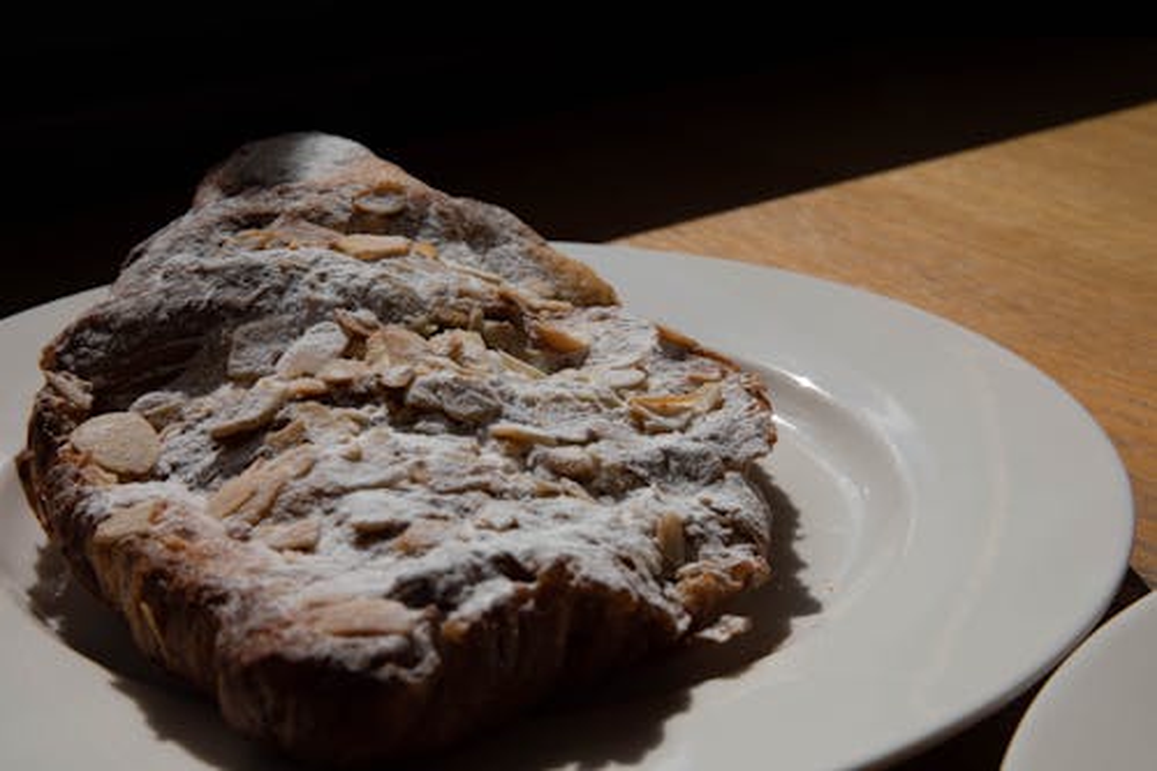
What depth does the camera see the sugar-dusted pastry top at in inches? A rough figure will do. Write numbers in words.
Answer: Seventeen inches
Estimate the distance that separates the sliced almond @ (362, 617) and the sugar-dusted pastry top @ (387, 441). Measure in inches. A rough figure will do. Write numbers in words.
Answer: Two inches
Exceeds 2.9 inches in width: the sugar-dusted pastry top? Yes or no?
Answer: Yes
